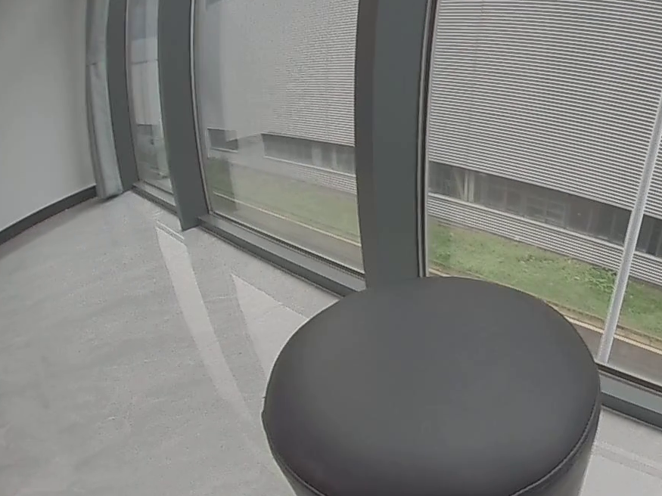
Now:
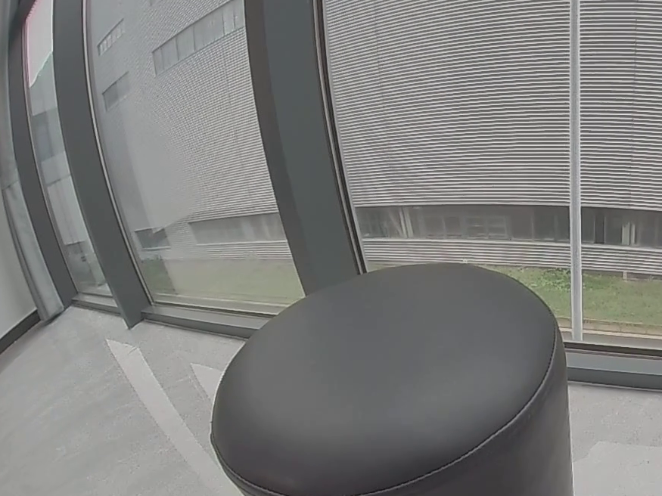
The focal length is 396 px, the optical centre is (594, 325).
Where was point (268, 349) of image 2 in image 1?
[330, 339]
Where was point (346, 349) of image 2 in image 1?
[402, 363]
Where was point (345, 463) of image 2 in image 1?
[387, 483]
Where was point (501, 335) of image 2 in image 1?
[547, 388]
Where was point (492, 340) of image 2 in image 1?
[538, 392]
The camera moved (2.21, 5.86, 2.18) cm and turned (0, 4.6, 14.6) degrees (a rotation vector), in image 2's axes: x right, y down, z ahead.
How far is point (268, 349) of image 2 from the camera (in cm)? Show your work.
Same point in image 1: (330, 339)
Lens distortion: too large to triangulate
Estimated depth ≈ 28.8 cm
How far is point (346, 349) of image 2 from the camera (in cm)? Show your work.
Same point in image 1: (402, 363)
Lens distortion: too large to triangulate
Estimated depth ≈ 29.2 cm
